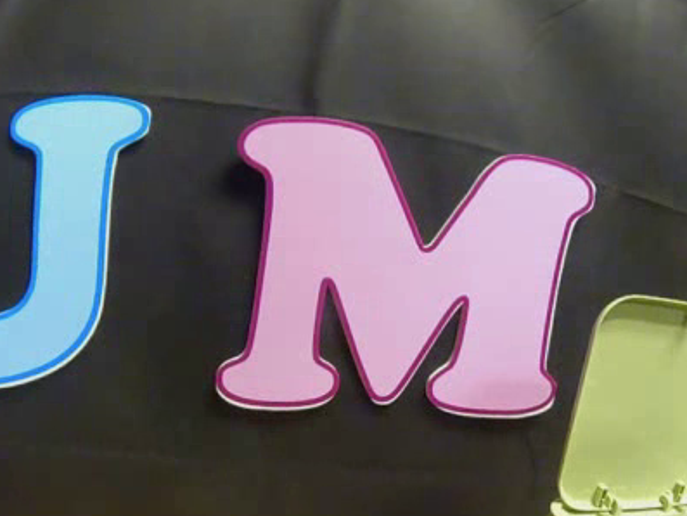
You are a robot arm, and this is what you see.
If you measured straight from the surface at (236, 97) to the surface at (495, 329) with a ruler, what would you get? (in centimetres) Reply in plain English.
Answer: The 3D distance between the surface at (236, 97) and the surface at (495, 329) comes to 35.3 cm.
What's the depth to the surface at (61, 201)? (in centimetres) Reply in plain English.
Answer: The camera sees the surface at (61, 201) at a depth of 44.2 cm.
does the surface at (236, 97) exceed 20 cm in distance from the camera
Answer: yes
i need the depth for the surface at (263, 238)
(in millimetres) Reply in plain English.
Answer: The distance between the lens and the surface at (263, 238) is 483 mm.
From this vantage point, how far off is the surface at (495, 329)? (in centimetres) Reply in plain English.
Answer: Along the camera's viewing axis, the surface at (495, 329) is 53.7 cm out.
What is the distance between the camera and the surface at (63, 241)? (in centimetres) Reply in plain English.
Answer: The surface at (63, 241) lies at roughly 44.2 cm from the camera.
